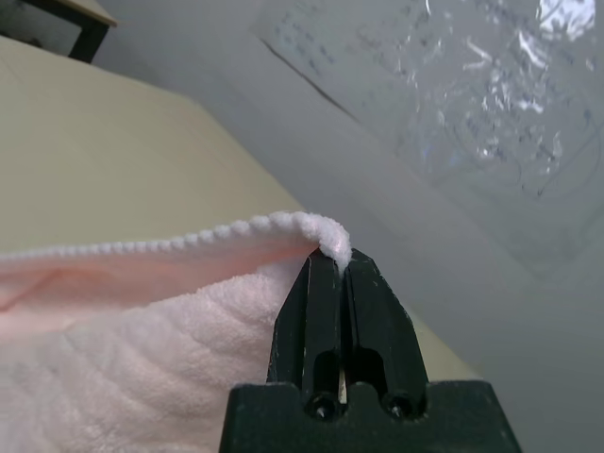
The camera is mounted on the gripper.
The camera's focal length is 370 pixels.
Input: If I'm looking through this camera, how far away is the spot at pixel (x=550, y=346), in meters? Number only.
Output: 1.193
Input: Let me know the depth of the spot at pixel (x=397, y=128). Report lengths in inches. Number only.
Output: 50.4
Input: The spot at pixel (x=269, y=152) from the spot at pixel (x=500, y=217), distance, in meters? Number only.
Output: 0.849
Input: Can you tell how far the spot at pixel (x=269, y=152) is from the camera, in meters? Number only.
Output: 1.442
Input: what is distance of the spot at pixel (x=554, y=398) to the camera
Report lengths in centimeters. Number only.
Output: 120.6
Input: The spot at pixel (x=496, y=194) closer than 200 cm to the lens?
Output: yes
